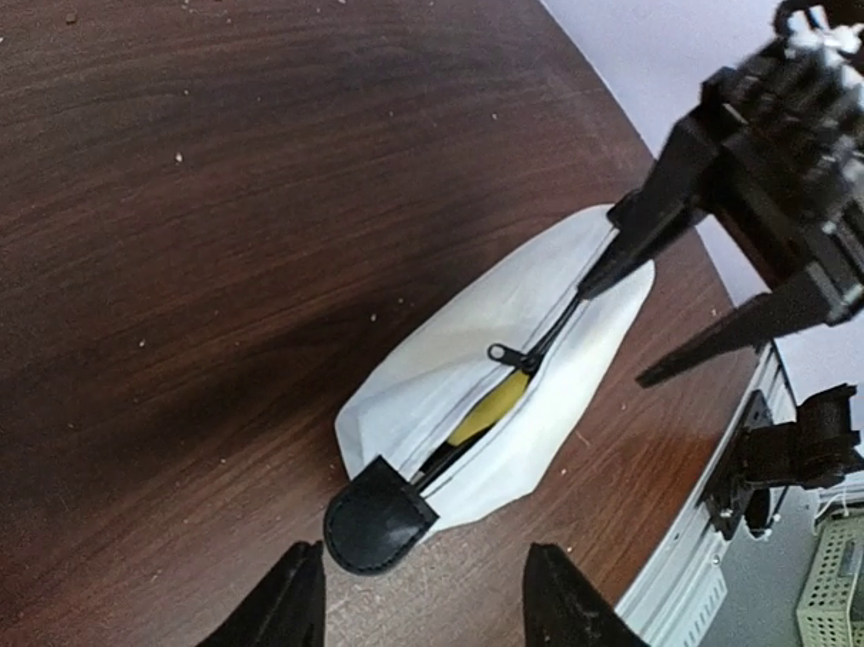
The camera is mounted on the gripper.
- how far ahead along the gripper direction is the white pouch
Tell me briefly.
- Looks like 9.6 centimetres.
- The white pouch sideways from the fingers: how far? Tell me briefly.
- My estimate is 0.5 centimetres to the right.
